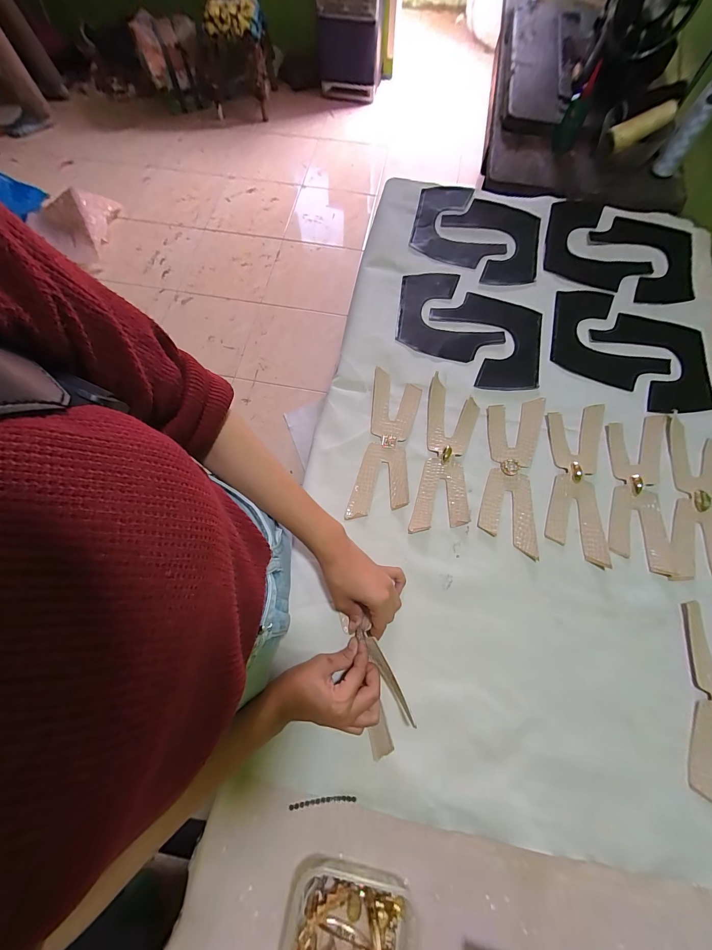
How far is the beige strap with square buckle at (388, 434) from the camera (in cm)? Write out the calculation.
Edge pixels: (381, 368), (348, 519)
Real span ~ 22.7 cm
Span in pixels = sqrt((381 - 348)**2 + (519 - 368)**2) = 155 px
Focal length ~ 340 px
Depth = focal length * real span / span in pixels = 340 * 22.7 / 155 = 49.8 cm
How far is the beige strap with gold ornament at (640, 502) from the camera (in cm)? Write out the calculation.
Edge pixels: (650, 416), (656, 574)
Real span ~ 21.9 cm
Span in pixels = sqrt((656 - 650)**2 + (574 - 416)**2) = 158 px
Depth = focal length * real span / span in pixels = 340 * 21.9 / 158 = 47.1 cm
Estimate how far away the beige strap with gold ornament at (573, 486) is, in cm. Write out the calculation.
Edge pixels: (589, 406), (596, 566)
Real span ~ 22.5 cm
Span in pixels = sqrt((596 - 589)**2 + (566 - 406)**2) = 160 px
Depth = focal length * real span / span in pixels = 340 * 22.5 / 160 = 47.8 cm
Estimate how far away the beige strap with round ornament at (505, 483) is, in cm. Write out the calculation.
Edge pixels: (536, 398), (530, 558)
Real span ~ 22.7 cm
Span in pixels = sqrt((536 - 530)**2 + (558 - 398)**2) = 160 px
Depth = focal length * real span / span in pixels = 340 * 22.7 / 160 = 48.2 cm
